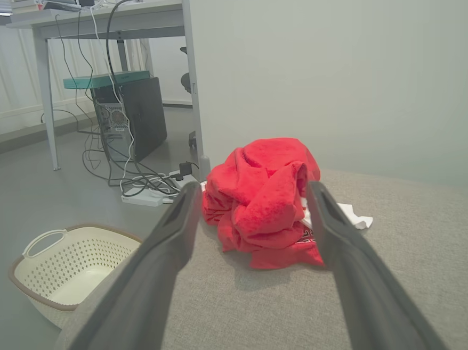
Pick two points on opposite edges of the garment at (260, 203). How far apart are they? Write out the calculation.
Real size ≈ 16.8 cm
Edges: (259, 139), (263, 269)
Size in pixels = √((263 − 259)² + (269 − 139)²) = 130 px
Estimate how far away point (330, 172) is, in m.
0.508
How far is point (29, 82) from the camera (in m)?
1.712
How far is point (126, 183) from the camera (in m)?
1.338
